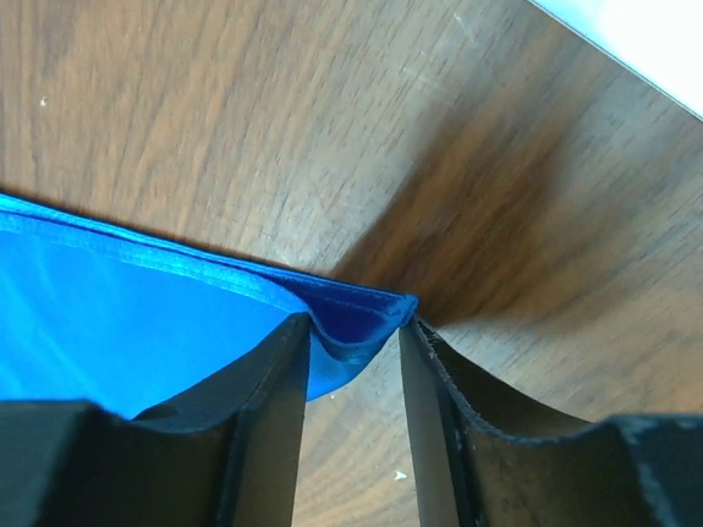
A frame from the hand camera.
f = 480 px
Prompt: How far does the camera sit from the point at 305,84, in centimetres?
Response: 13.0 cm

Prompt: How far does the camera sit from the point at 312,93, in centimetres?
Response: 13.0 cm

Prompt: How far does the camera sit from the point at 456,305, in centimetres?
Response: 14.3 cm

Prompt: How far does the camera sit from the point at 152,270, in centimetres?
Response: 17.9 cm

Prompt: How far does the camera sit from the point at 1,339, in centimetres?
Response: 24.0 cm

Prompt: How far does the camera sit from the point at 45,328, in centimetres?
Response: 22.2 cm

